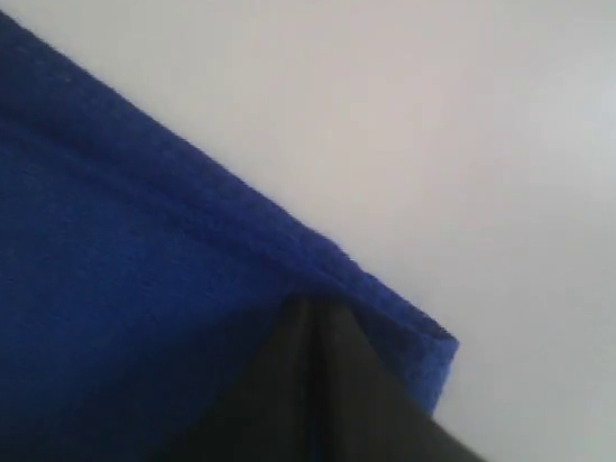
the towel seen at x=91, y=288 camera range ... 0.113 meters
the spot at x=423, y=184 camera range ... 0.120 meters
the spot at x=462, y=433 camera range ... 0.126 meters
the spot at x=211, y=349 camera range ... 0.119 meters
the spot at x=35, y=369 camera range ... 0.113 meters
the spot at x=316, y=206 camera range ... 0.117 meters
